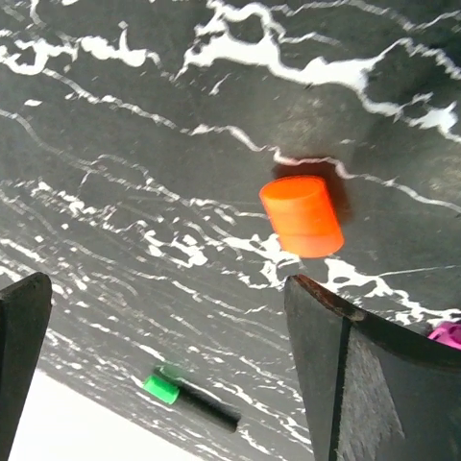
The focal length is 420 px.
From the camera's view, a person staring at the purple cap located at [451, 333] hears 'look at the orange cap located at [296, 201]'. Which way do they turn, right or left? Left.
If the orange cap located at [296, 201] were packed so it is in the same image column as the purple cap located at [451, 333], would that mean pushing it right? Yes.
